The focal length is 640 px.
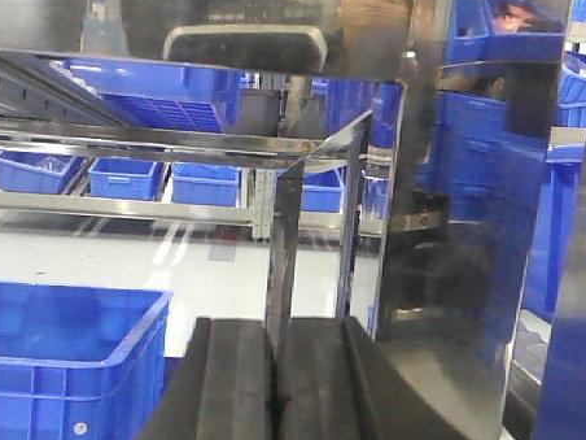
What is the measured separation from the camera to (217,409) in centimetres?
9.1

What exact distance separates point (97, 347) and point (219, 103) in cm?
48.7

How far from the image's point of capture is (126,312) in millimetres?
933

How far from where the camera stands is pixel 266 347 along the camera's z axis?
4.28 inches

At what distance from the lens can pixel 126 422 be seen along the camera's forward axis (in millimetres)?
617

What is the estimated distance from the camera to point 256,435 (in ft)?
0.280

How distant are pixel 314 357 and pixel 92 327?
2.887 ft

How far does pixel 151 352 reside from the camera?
2.384 feet

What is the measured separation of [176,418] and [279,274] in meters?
0.806

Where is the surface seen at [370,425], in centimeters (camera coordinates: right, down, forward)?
(1.0, 2.7, 8.6)

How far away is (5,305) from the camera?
914 millimetres

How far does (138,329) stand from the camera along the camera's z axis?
68.9cm

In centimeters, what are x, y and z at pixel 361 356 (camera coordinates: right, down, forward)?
(1.1, 2.2, 10.5)

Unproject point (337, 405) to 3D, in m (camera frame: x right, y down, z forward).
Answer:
(0.006, 0.027, 0.094)

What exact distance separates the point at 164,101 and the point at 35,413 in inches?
11.19

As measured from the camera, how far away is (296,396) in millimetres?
96
